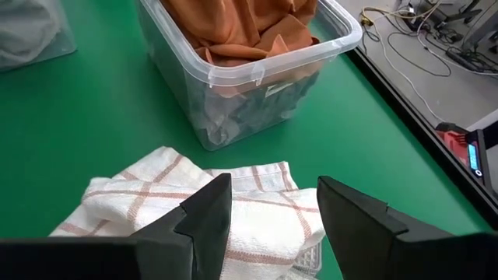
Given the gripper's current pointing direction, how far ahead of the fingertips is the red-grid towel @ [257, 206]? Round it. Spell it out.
eight centimetres
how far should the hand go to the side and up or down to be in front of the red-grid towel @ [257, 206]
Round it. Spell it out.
one centimetre left, then seven centimetres down
